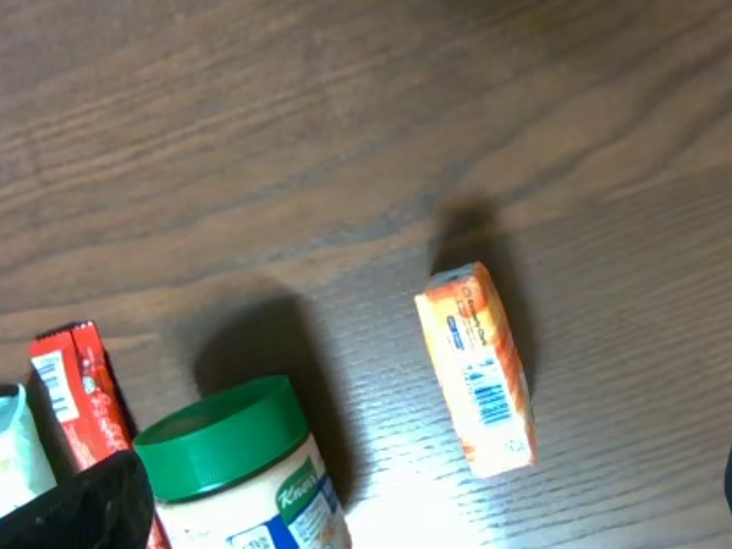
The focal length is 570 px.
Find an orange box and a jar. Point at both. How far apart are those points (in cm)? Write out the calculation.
Orange box: at (470, 344), depth ≈ 20.6 cm
Jar: at (247, 504), depth ≈ 20.8 cm
Offset across the image ≈ 10.1 cm
Depth offset = 20.8 − 20.6 = 0.2 cm
Total distance = √(offset across the image² + depth offset²) = √(10.1² + 0.2²) = 10.1 cm
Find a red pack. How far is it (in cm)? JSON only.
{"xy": [67, 352], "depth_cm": 26.8}
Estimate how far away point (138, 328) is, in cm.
27.0
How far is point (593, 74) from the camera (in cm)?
24.2
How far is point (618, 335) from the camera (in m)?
0.255
